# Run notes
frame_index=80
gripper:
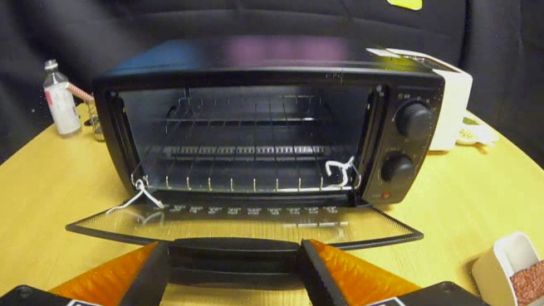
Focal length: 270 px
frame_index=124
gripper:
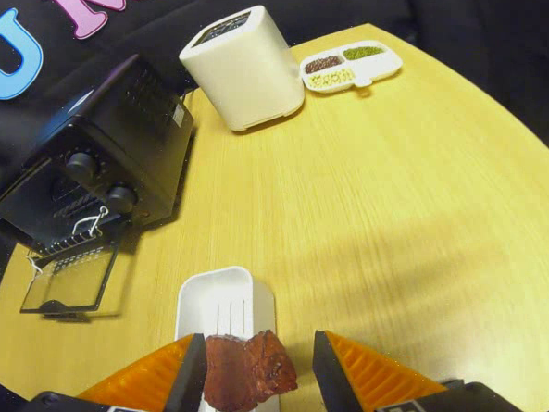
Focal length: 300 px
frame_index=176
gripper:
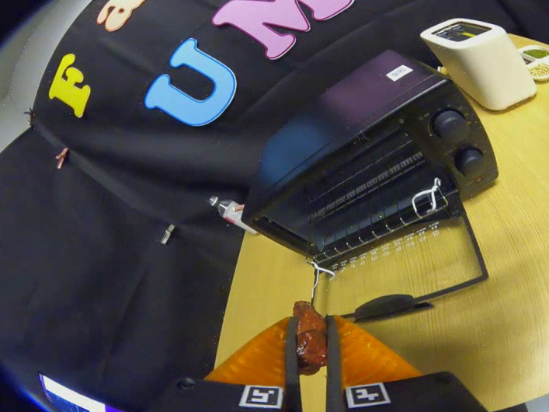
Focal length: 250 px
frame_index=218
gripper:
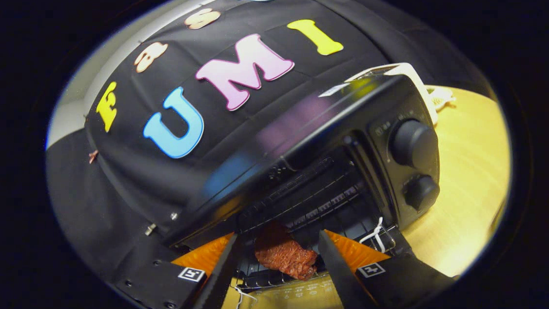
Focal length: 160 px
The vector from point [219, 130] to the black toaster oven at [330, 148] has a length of 0.649 metres.
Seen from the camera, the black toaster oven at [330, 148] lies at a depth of 0.089 metres.
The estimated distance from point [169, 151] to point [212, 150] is 0.240 metres.
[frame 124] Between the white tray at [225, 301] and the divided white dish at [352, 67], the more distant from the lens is the divided white dish.
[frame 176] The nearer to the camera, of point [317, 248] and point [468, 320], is point [468, 320].
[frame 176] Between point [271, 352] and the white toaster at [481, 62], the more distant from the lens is the white toaster at [481, 62].
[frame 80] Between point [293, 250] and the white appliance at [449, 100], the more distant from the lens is the white appliance at [449, 100].
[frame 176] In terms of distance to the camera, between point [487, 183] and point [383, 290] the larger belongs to point [383, 290].
